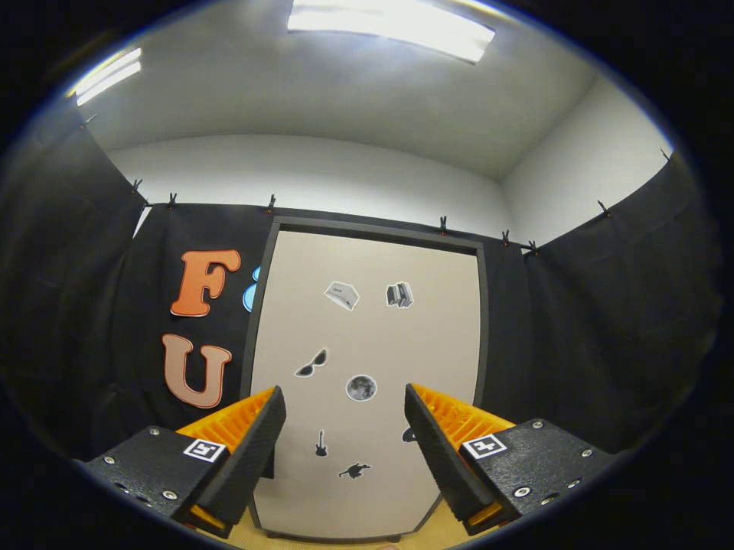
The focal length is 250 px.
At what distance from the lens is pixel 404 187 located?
141.8 cm

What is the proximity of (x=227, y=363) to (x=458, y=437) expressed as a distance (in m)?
0.833

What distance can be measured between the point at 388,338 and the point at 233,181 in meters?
1.376

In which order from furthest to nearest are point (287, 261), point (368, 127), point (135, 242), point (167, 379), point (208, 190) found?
1. point (368, 127)
2. point (208, 190)
3. point (135, 242)
4. point (167, 379)
5. point (287, 261)

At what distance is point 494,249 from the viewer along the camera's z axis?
1100 millimetres

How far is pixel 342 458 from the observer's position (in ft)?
0.808

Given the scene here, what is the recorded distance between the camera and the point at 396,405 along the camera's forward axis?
0.938 ft

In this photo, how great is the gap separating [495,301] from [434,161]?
4.051 feet

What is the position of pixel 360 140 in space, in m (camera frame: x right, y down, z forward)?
(-0.027, -1.085, 1.527)

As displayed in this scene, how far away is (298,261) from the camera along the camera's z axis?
1.126 feet

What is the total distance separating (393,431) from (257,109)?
1.951 meters

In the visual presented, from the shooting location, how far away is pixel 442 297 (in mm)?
349

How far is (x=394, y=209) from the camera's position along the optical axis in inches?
52.12

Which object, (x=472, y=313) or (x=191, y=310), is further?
(x=191, y=310)

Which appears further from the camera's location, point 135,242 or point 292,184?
point 292,184

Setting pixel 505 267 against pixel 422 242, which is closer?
pixel 422 242

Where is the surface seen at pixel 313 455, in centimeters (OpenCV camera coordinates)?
(-6.5, 27.4, 24.3)

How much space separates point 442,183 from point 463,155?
37.8 cm

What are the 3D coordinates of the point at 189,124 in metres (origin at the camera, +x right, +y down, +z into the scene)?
(-1.304, -1.360, 1.195)

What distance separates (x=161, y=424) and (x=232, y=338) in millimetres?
579

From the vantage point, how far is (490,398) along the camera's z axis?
2.696 feet

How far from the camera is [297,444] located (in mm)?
247

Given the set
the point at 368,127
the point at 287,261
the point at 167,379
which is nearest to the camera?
the point at 287,261
